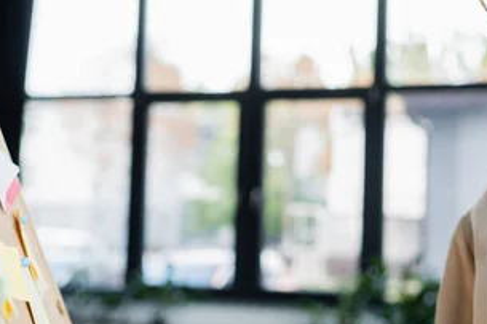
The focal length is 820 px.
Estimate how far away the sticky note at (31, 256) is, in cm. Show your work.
Edges: (17, 208), (43, 292)
Actual span ≈ 8.8 cm
Span in the image = √((43 − 17)² + (292 − 208)²) = 88 px
Depth = focal length × actual span ÷ span in the image = 820 × 8.8 ÷ 88 = 82.0 cm
